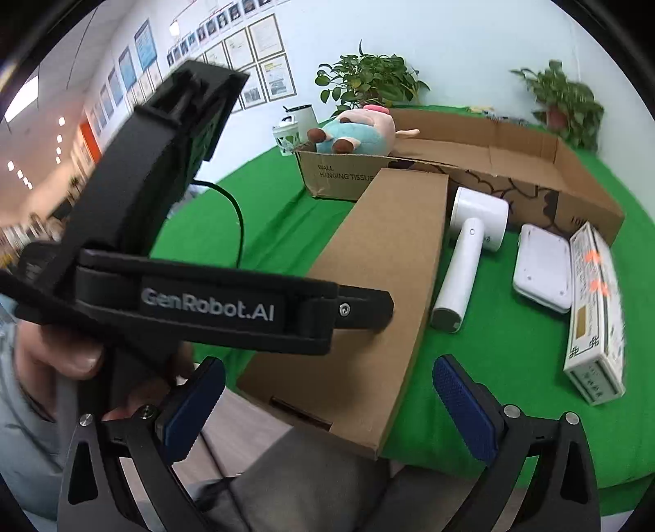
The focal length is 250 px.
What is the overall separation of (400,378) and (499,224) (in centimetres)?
19.9

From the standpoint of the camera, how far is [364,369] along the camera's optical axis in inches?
4.97

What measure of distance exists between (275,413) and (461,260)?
186mm

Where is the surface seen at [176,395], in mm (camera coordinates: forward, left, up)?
(73, 55, -40)

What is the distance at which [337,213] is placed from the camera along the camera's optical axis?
13.10 inches

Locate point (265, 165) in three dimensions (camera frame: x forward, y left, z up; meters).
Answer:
(0.576, 0.160, 0.304)

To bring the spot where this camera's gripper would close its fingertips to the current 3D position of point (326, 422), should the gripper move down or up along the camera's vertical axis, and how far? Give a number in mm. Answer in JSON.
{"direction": "down", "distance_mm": 32}

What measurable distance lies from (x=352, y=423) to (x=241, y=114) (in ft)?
7.121

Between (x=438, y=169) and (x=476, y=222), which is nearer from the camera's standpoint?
(x=476, y=222)

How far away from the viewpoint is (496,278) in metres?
0.208

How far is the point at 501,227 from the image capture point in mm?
209

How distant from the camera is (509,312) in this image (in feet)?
0.596

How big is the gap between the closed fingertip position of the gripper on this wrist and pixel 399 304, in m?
0.053

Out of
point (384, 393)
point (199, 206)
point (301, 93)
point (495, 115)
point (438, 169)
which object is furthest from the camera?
point (301, 93)

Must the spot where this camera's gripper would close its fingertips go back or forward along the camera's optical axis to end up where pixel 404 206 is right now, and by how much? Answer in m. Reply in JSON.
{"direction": "forward", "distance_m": 0.089}

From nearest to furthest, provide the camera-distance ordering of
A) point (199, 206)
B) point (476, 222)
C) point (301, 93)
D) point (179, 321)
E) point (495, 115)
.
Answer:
point (179, 321)
point (476, 222)
point (199, 206)
point (495, 115)
point (301, 93)

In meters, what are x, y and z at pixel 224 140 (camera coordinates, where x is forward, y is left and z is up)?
(1.863, 0.932, 1.300)

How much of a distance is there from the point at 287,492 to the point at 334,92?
56.33 inches

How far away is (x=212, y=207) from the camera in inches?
17.91

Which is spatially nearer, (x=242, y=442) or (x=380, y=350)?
(x=380, y=350)

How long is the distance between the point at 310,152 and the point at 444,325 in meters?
0.290

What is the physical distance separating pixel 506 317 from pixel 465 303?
0.052 m

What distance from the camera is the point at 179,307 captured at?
0.061 metres

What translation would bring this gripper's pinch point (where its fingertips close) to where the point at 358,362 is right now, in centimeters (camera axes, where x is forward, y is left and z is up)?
(0.1, -1.5, -0.5)

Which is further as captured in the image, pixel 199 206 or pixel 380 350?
pixel 199 206

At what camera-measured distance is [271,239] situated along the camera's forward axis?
0.319m

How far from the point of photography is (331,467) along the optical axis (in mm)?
243
